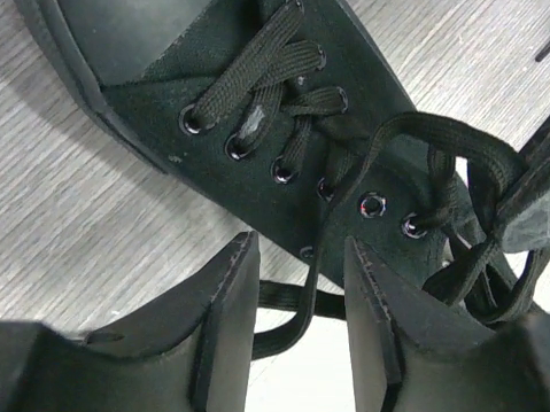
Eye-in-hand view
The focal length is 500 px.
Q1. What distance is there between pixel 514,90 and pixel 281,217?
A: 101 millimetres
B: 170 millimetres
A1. B

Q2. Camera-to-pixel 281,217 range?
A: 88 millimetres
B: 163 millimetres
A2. B

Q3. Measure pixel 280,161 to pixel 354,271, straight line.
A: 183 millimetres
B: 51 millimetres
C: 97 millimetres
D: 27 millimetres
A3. B

